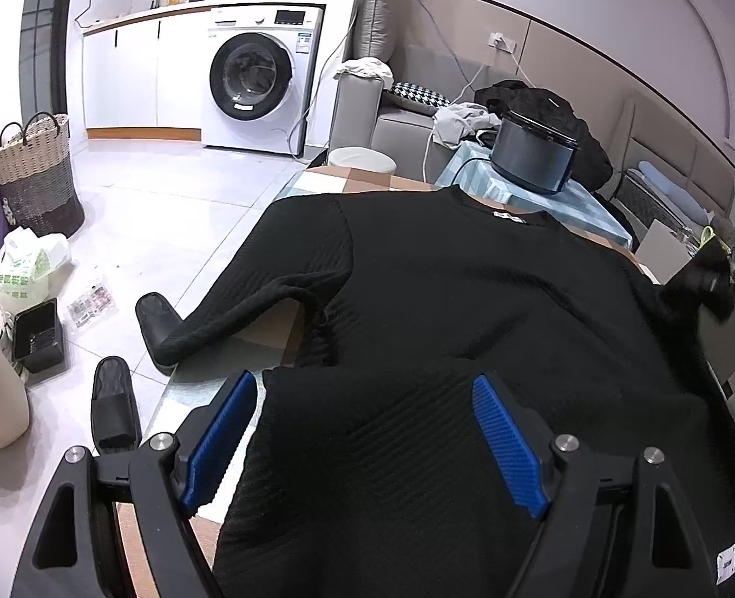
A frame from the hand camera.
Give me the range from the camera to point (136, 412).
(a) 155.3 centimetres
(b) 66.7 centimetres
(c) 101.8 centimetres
b
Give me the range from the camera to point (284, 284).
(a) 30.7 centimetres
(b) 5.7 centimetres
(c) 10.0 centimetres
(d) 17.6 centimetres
a
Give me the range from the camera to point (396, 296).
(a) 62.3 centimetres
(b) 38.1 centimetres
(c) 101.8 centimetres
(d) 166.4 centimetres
b
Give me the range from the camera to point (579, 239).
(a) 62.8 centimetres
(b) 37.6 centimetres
a
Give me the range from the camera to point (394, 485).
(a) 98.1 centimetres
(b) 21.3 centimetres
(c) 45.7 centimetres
b
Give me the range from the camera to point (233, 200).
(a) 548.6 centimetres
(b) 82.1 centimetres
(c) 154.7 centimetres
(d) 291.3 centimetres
c
